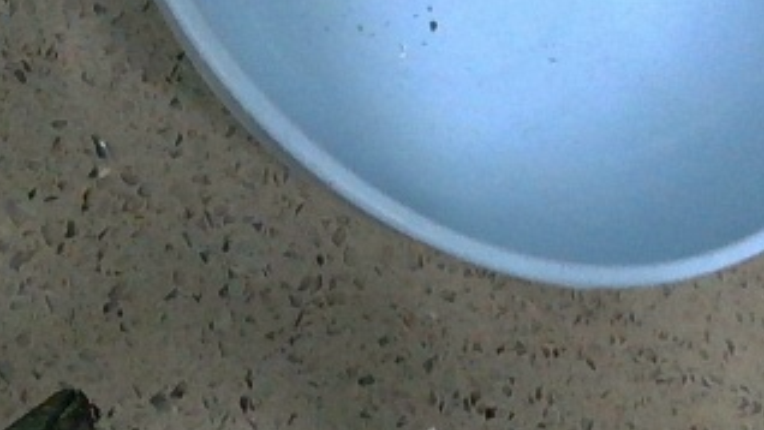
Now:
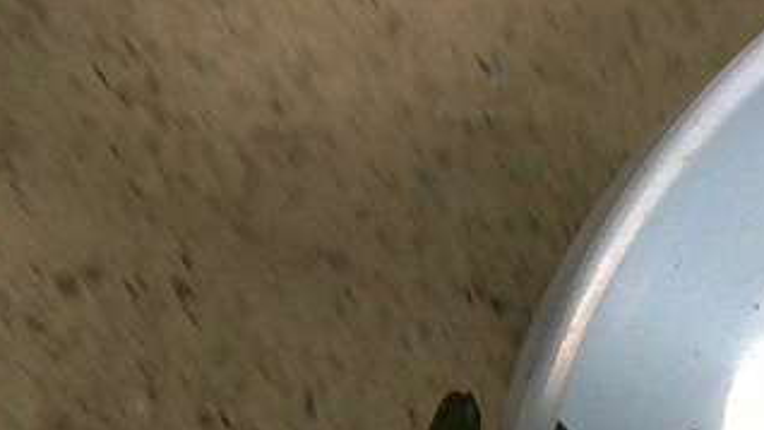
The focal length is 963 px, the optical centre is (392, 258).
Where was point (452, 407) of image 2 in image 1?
on the gripper
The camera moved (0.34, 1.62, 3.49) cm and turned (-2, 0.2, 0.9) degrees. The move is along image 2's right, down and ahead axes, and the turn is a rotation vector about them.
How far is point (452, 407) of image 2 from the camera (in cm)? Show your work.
In image 1: it moves with the camera, so can't triangulate
Depth by eye ≈ 9.8 cm
